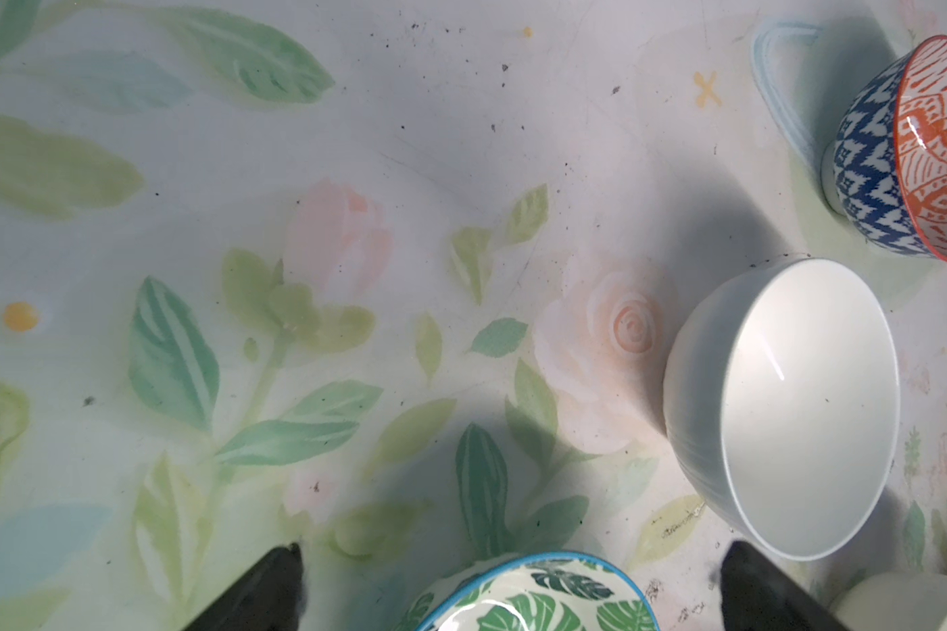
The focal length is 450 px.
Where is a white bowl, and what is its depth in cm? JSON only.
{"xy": [783, 361], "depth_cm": 24.6}
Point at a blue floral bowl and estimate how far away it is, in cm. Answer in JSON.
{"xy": [553, 609], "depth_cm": 19.4}
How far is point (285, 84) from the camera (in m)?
0.17
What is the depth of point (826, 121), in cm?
29.8
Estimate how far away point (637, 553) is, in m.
0.23
